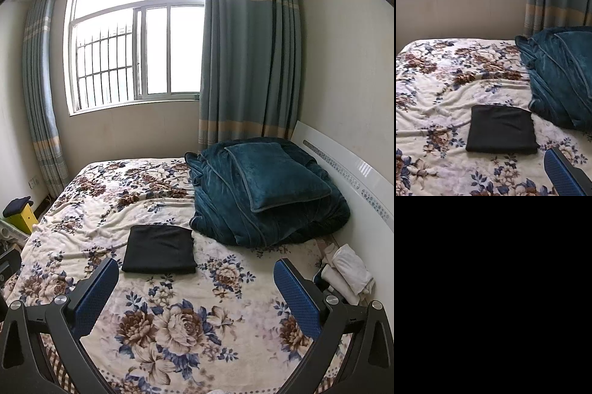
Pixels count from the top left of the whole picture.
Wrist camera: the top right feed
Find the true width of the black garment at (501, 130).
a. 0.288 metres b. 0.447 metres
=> a
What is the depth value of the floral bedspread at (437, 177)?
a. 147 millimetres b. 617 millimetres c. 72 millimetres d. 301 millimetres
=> b
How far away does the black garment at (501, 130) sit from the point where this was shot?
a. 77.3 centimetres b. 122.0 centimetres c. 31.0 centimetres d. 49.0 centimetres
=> a
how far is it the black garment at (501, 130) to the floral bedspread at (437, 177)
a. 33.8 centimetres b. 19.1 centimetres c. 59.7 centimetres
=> a
